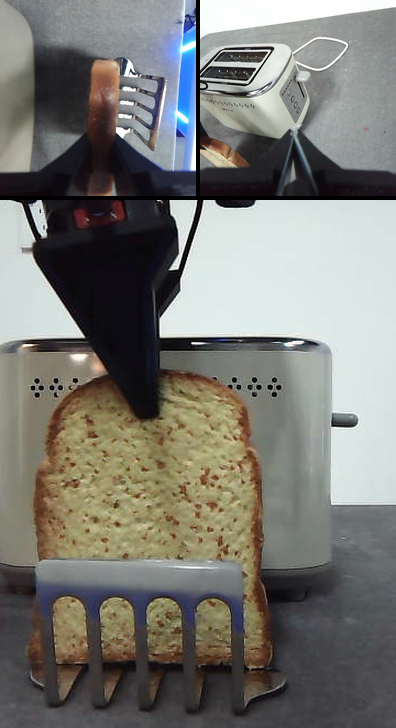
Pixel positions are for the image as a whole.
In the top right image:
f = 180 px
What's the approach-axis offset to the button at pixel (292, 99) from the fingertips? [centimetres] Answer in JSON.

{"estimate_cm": 24.4}

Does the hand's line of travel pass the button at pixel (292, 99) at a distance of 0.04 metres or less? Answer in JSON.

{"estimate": false}

